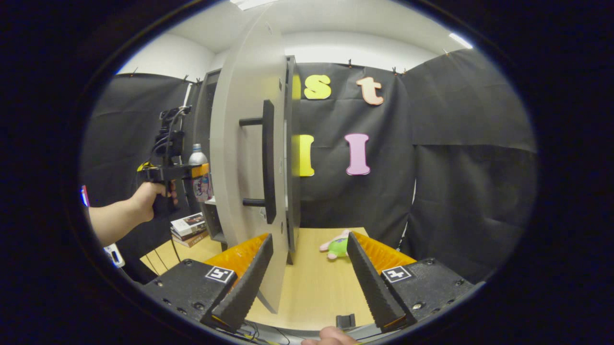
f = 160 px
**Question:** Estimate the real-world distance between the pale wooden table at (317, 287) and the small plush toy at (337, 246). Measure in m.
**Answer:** Around 0.224 m.

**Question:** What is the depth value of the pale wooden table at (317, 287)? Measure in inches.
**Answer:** 16.2 in, roughly.

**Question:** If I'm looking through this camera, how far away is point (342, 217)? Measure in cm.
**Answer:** Maybe 93.1 cm.

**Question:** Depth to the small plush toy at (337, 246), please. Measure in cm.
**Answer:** It's roughly 57.9 cm from the lens.

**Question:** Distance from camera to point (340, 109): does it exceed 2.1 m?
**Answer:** no

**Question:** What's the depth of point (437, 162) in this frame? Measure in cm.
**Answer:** The depth is 62.7 cm.

